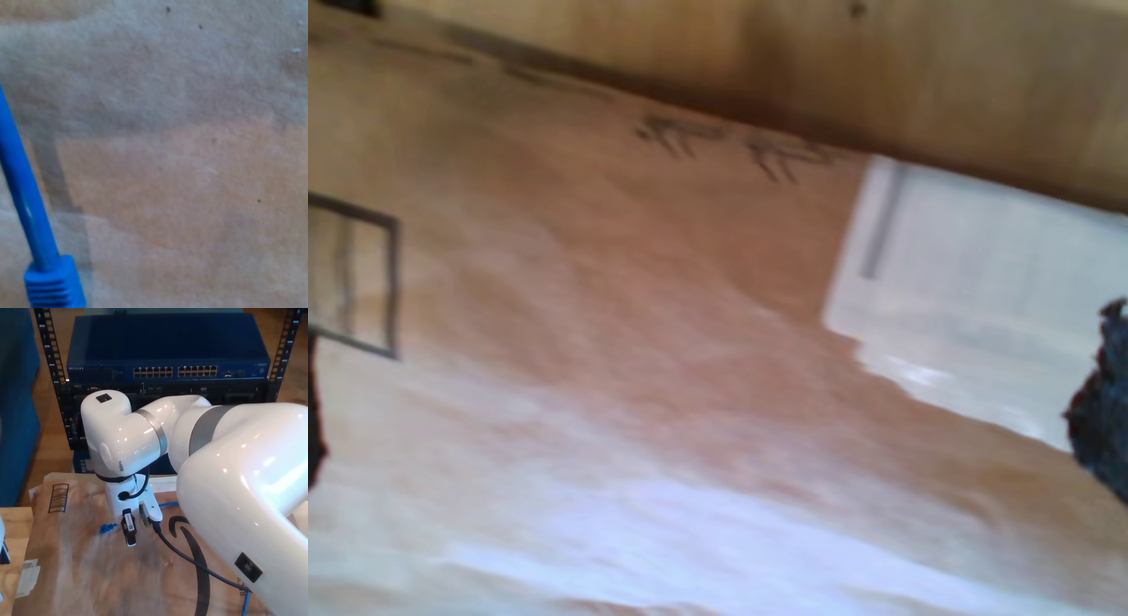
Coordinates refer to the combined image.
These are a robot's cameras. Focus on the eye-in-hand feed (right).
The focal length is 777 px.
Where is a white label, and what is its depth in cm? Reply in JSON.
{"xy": [974, 284], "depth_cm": 14.9}
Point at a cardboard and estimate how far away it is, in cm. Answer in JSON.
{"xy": [630, 386], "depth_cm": 17.4}
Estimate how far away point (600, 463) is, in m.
0.190
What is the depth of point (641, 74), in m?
0.253
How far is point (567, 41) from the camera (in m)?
0.258
